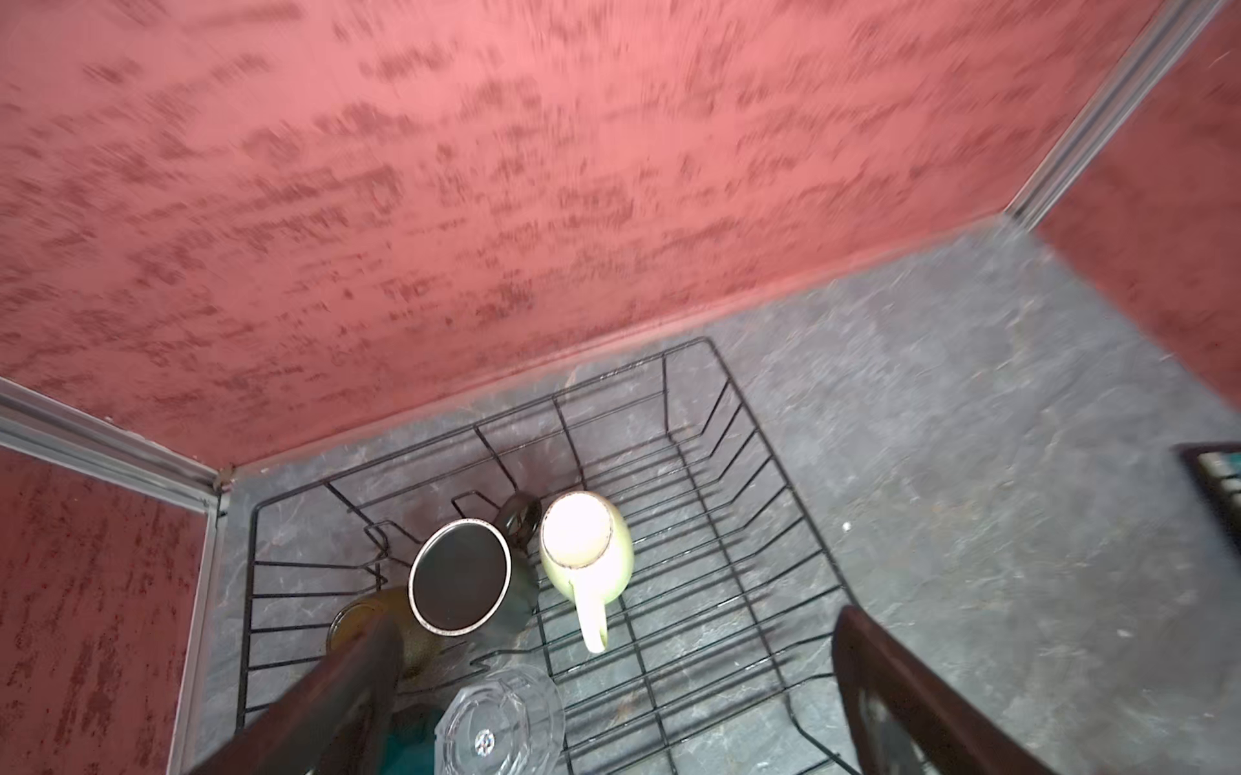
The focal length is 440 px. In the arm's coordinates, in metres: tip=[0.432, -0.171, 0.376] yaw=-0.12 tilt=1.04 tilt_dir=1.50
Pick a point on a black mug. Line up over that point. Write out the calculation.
Black mug: pixel (472, 574)
Spot straight below the gripper: (649, 670)
Error right in the picture ≈ -0.132 m
Error up in the picture ≈ 0.059 m
Picture right, in the arm's axes = (cos(yaw), sin(yaw)) = (cos(-0.12), sin(-0.12)) = (0.993, -0.120)
Picture up, in the arm's axes = (-sin(yaw), cos(yaw)) = (0.120, 0.993)
Move = error right * picture right + error up * picture up = -0.132 * (0.993, -0.120) + 0.059 * (0.120, 0.993) = (-0.124, 0.074) m
Target = tip + move = (0.432, -0.171) + (-0.124, 0.074) = (0.308, -0.097) m
Length of the move = sqrt((-0.124)^2 + 0.074^2) = 0.144 m
Lined up to begin with (within 0.02 m)? 0.144 >= 0.02, so no
